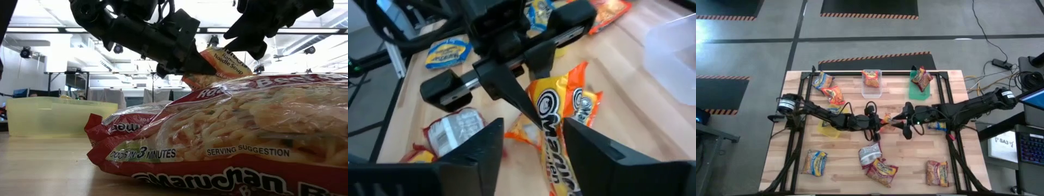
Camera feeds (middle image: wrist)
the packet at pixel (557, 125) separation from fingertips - 3cm
